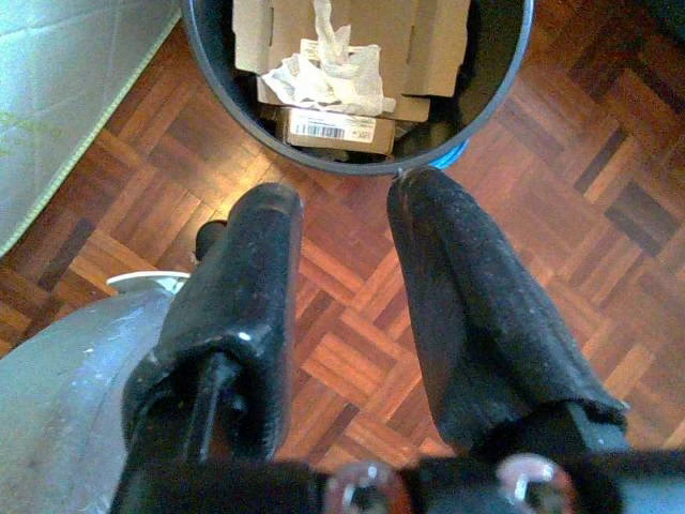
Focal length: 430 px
**How much distance separates the camera from the spot at (528, 112)? (in millimetres)**
The depth of the spot at (528, 112) is 656 mm.

**From the viewpoint of this shot, is the spot at (539, 442) under 27 mm away?**
no

**Compute the depth of the spot at (328, 398) in camera coordinates. (in millimetres)**
The spot at (328, 398) sits 680 mm from the camera.

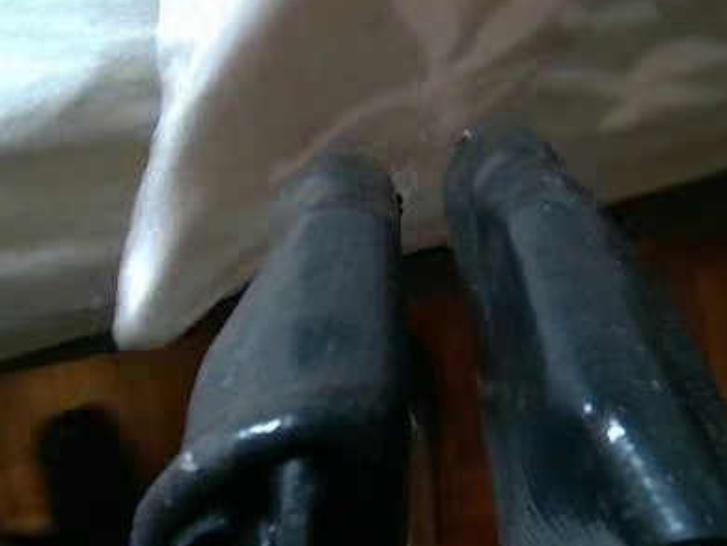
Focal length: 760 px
**How much distance separates the camera from the spot at (379, 341)? (in millimetres)**
The depth of the spot at (379, 341) is 62 mm.

**From the viewpoint of this shot, is the spot at (625, 317) under 50 mm away?**
no

**Compute the depth of the spot at (716, 315) in camera coordinates. (in millimetres)**
The spot at (716, 315) sits 665 mm from the camera.

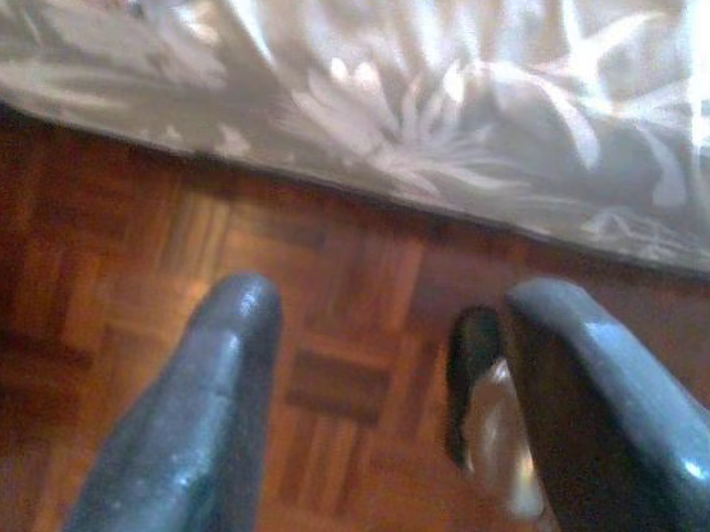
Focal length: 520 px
**How much distance separates the camera from the spot at (660, 226)? (in millimetres)**
The depth of the spot at (660, 226) is 422 mm.

**From the viewpoint of this shot, is the spot at (405, 463) under 330 mm away?**
no

**Compute the depth of the spot at (359, 387) in camera coordinates. (in millimetres)**
The spot at (359, 387) sits 679 mm from the camera.

